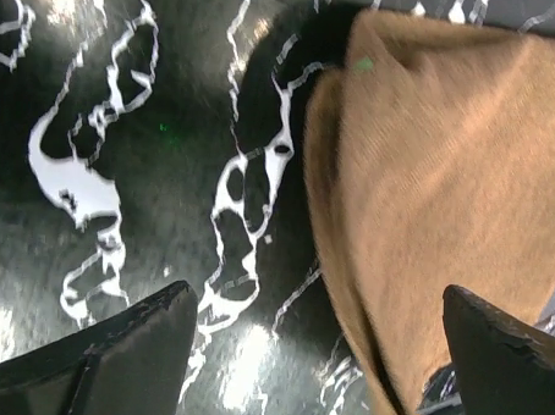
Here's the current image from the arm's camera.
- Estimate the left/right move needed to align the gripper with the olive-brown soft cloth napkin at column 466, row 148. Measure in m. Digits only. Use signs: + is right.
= 0.059
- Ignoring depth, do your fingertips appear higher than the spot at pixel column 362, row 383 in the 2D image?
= yes
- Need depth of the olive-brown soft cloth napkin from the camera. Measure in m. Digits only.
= 0.198
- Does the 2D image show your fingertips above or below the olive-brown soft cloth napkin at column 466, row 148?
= below
